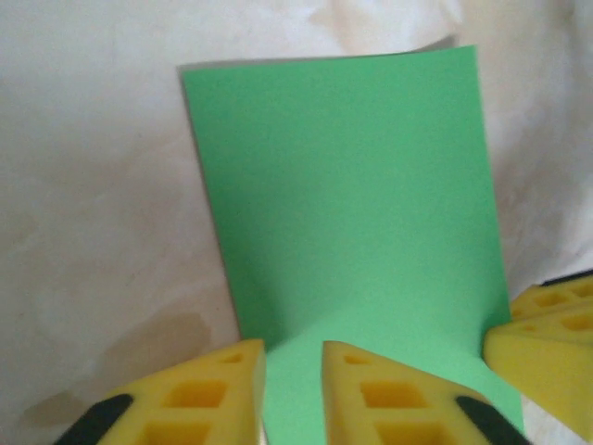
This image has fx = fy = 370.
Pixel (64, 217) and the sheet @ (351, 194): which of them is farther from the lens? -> The sheet @ (351, 194)
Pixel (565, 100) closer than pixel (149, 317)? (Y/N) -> N
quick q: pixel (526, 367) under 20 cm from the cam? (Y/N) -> Y
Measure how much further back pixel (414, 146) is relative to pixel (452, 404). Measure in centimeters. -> 5.6 cm
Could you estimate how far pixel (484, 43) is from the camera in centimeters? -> 13.2 cm
